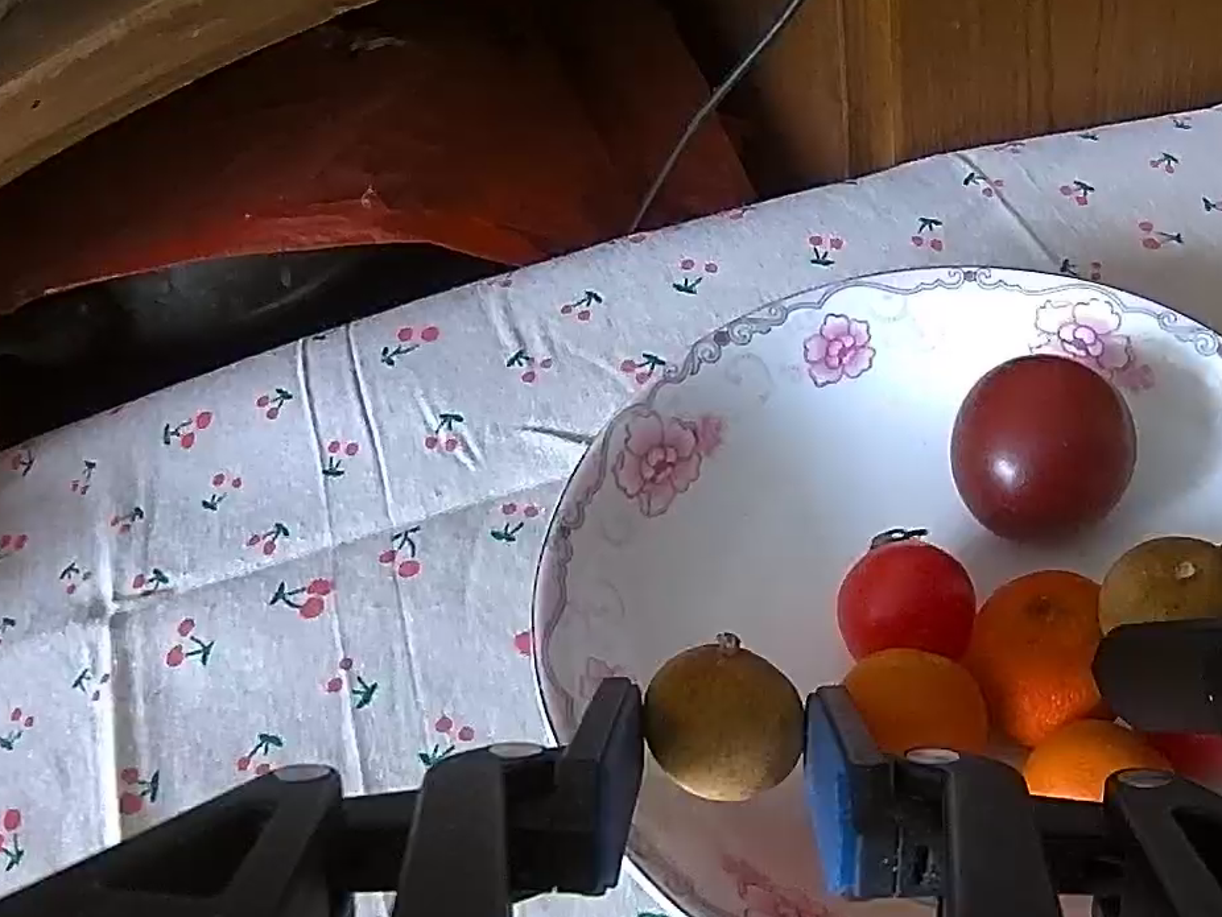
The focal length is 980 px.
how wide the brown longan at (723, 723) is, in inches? Around 1.1 in.
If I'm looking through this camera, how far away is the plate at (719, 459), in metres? Around 0.237 m.
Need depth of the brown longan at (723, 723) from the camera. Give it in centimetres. Around 15.1 cm.
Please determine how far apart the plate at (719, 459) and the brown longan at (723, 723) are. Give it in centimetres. Around 9.6 cm.
